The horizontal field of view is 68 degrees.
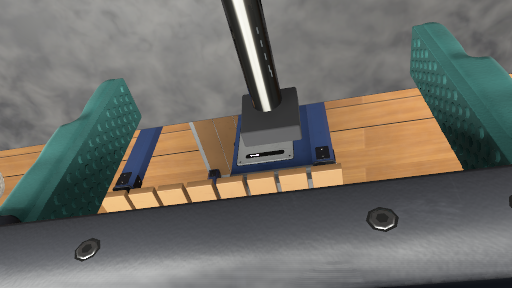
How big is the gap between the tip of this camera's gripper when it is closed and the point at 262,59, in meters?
0.130

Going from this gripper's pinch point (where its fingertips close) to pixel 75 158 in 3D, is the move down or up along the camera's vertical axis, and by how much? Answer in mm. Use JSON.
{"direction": "down", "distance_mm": 32}

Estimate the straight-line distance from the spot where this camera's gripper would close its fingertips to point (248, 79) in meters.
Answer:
0.142

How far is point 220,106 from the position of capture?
1.880ft

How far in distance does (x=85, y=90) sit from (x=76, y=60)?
49mm

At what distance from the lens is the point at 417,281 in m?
0.051

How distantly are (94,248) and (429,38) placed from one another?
117 mm

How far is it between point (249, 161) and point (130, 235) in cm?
85.4

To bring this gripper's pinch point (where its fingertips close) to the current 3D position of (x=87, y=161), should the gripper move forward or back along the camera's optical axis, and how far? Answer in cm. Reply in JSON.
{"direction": "back", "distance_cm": 2.9}

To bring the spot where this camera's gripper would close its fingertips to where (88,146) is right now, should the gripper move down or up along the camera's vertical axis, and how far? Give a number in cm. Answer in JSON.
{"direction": "down", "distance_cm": 2.8}

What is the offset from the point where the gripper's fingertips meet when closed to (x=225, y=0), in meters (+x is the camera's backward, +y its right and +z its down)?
(-0.092, -0.023, -0.064)

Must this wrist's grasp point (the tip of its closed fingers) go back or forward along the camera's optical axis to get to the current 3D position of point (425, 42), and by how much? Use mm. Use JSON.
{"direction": "back", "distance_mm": 26}

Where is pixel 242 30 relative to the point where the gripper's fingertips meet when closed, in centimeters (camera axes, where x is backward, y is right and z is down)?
(-10.5, -1.2, -4.9)

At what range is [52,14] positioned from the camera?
492mm

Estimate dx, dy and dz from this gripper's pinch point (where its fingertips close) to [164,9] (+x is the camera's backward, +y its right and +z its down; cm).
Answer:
(-33.2, -11.9, -14.4)

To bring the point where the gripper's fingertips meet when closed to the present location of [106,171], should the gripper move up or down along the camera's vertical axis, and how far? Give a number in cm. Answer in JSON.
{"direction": "down", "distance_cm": 3.7}

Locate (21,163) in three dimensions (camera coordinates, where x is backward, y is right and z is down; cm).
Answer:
(-199.1, -122.9, 10.2)

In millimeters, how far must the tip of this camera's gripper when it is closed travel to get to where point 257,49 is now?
124

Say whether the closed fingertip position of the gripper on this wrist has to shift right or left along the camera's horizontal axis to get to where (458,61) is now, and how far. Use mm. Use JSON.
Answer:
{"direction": "right", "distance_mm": 56}

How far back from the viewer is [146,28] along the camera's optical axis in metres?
0.499
